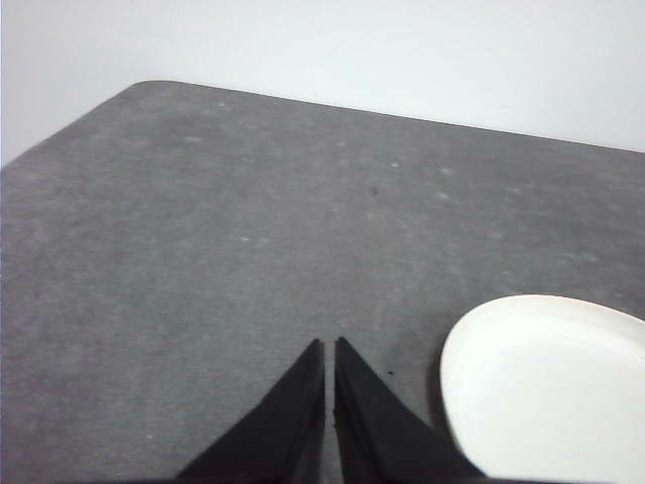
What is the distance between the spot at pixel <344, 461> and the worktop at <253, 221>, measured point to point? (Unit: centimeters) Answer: roughly 30.4 centimeters
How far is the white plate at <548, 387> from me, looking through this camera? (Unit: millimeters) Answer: Depth: 284 millimeters.
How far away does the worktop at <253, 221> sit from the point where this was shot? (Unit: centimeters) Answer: Approximately 39.6 centimeters.
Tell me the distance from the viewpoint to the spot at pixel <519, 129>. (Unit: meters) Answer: Roughly 0.729 meters.
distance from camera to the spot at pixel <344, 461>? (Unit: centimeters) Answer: Close to 10.9 centimeters.
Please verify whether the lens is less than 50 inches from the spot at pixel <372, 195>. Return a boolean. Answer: True
